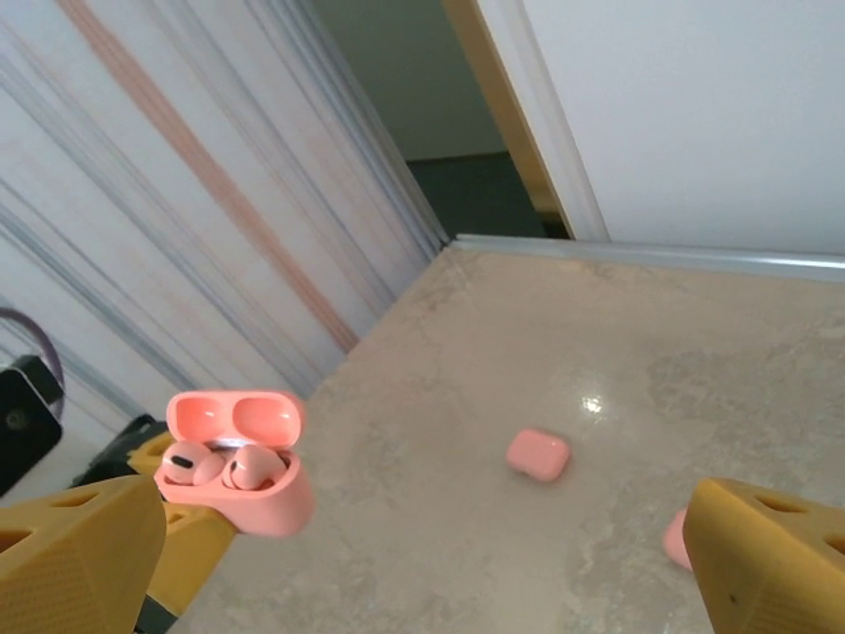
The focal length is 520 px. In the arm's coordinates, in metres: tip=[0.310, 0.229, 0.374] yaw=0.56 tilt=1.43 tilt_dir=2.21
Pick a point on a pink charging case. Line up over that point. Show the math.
Pink charging case: pixel (233, 419)
Going straight down, the gripper lands: below the picture
Offset right in the picture ≈ -0.093 m
Offset up in the picture ≈ 0.076 m
Picture right, in the arm's axes = (cos(yaw), sin(yaw)) = (cos(0.56), sin(0.56)) = (0.847, 0.531)
Picture up, in the arm's axes = (-sin(yaw), cos(yaw)) = (-0.531, 0.847)
Move = offset right × picture right + offset up × picture up = -0.093 × (0.847, 0.531) + 0.076 × (-0.531, 0.847) = (-0.119, 0.015) m
New position = tip + move = (0.310, 0.229) + (-0.119, 0.015) = (0.191, 0.244) m
Length of the move = √((-0.119)² + 0.015²) = 0.120 m
Lined up to begin with (within 0.02 m)? 0.120 ≥ 0.02, so no
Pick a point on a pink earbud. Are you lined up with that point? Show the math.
Pink earbud: pixel (256, 465)
Going straight down, the gripper lands: below the picture
Offset right in the picture ≈ -0.080 m
Offset up in the picture ≈ 0.056 m
Picture right, in the arm's axes = (cos(yaw), sin(yaw)) = (cos(0.56), sin(0.56)) = (0.847, 0.531)
Picture up, in the arm's axes = (-sin(yaw), cos(yaw)) = (-0.531, 0.847)
Move = offset right × picture right + offset up × picture up = -0.080 × (0.847, 0.531) + 0.056 × (-0.531, 0.847) = (-0.097, 0.005) m
New position = tip + move = (0.310, 0.229) + (-0.097, 0.005) = (0.213, 0.234) m
Length of the move = √((-0.097)² + 0.005²) = 0.097 m
Lined up (within 0.02 m)? 0.097 ≥ 0.02, so no
